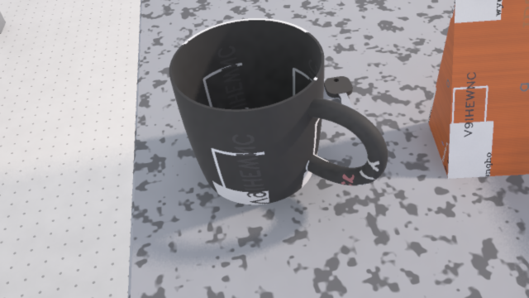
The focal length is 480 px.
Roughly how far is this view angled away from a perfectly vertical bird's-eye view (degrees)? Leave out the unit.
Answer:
44
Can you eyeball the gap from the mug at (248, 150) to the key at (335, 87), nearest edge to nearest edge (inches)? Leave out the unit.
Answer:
1.3
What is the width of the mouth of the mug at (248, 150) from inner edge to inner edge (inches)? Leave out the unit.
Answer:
3.1
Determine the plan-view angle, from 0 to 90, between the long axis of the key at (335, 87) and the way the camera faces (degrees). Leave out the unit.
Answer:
5
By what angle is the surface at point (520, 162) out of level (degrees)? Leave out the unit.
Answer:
61
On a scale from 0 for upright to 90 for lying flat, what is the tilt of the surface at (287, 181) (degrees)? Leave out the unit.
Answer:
7
